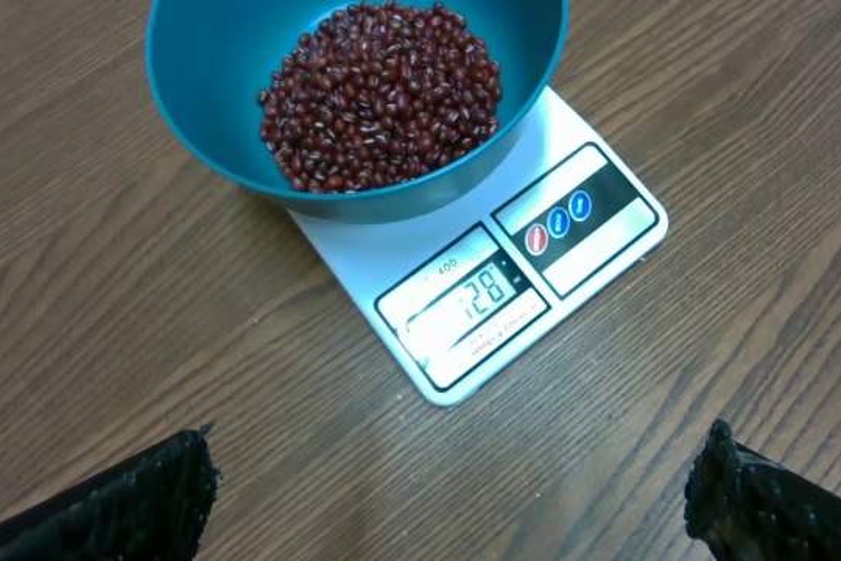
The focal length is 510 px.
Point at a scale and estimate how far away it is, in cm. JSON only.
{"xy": [464, 278], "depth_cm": 24.8}
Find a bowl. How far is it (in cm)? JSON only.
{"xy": [218, 44], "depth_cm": 23.2}
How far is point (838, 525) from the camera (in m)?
0.063
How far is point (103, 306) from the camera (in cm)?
27.4
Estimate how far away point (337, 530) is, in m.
0.233
